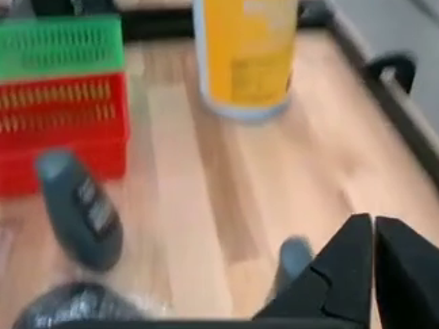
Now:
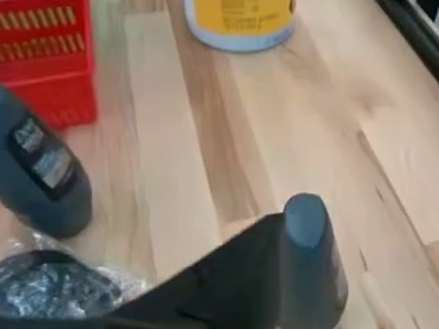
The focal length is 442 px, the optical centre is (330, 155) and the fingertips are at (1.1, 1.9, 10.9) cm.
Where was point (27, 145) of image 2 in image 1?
[85, 198]
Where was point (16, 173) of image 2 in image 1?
[76, 220]
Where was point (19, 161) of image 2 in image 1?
[79, 211]
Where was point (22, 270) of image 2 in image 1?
[68, 296]
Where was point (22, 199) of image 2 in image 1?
[75, 241]
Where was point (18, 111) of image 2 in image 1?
[81, 171]
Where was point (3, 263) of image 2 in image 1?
[51, 291]
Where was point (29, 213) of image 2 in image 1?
[78, 252]
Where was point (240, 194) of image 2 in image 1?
[242, 241]
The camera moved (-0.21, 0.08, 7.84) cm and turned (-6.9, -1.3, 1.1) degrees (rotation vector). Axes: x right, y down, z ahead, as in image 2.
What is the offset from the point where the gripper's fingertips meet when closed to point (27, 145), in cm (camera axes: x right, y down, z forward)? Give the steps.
In image 1: (85, 198)
Lens distortion: small
Corrected for the turn = (85, 198) rotated by (6.9, 1.3, -1.1) degrees = (99, 149)
Disparity in x = 99 − 27 = 72 px
Pixels from centre = 99 − 330 = -231 px
Depth = (focal length × move right − pixels from centre × move ahead) ÷ disparity = (442 × (-0.21) − (-231) × 7.84) ÷ 72 = (-92.82 − (-1811.04)) ÷ 72 = 1718.22 ÷ 72 = 23.9 cm
Right of the camera ≈ -16.6 cm
Down from the camera ≈ -0.5 cm
Offset = (right, down, depth) − fingertips = (-16.6, -0.5, 23.9) − (1.1, 1.9, 10.9) = (-17.7, -2.4, 13.0) cm
Between the fingers? no
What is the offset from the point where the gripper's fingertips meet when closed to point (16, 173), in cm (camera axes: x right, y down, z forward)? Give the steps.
In image 1: (76, 220)
Lens distortion: small
Corrected for the turn = (76, 220) rotated by (6.9, 1.3, -1.1) degrees = (93, 170)
Disparity in x = 93 − 16 = 77 px
Pixels from centre = 93 − 330 = -237 px
Depth = (focal length × move right − pixels from centre × move ahead) ÷ disparity = (442 × (-0.21) − (-237) × 7.84) ÷ 77 = (-92.82 − (-1858.08)) ÷ 77 = 1765.26 ÷ 77 = 22.9 cm
Right of the camera ≈ -16.4 cm
Down from the camera ≈ 1.0 cm
Offset = (right, down, depth) − fingertips = (-16.4, 1.0, 22.9) − (1.1, 1.9, 10.9) = (-17.5, -0.9, 12.0) cm
Between the fingers? no
